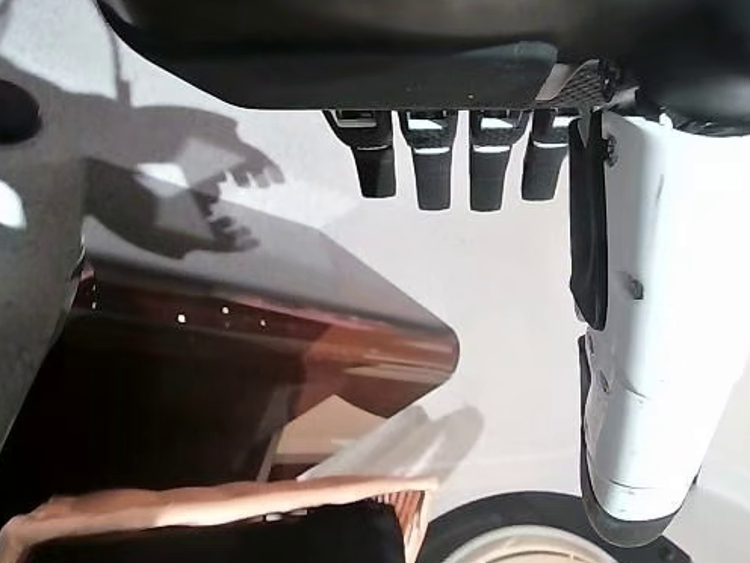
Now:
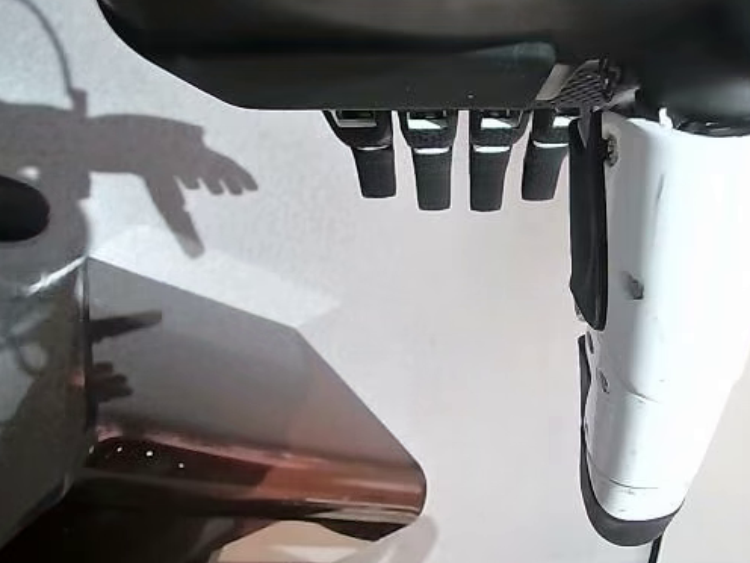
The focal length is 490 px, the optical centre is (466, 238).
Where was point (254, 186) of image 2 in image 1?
hidden
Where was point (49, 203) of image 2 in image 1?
[45, 108]
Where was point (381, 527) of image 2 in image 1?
[411, 383]
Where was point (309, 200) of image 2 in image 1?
hidden
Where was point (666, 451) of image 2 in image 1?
on the gripper
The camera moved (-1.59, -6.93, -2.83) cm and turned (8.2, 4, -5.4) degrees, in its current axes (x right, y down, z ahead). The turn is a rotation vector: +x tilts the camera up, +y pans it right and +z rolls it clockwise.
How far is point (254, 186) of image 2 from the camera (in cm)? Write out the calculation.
Same point in image 1: hidden, so can't triangulate
Depth by eye: about 67.2 cm
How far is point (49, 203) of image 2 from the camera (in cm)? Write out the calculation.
Same point in image 1: (45, 108)
Lens distortion: small
With the camera's turn undone = (45, 108) rotated by (-8.2, -4, 5.4) degrees = (9, 134)
Disparity in y = 134 - 203 = -69 px
Pixels from centre = 134 - 238 = -104 px
Depth = (focal length * move down - pixels from centre * move ahead) / disparity = (490 * (-6.93) - (-104) * (-2.83)) / (-69) = (-3395.7 - 294.32) / (-69) = -3690.02 / (-69) = 53.5 cm
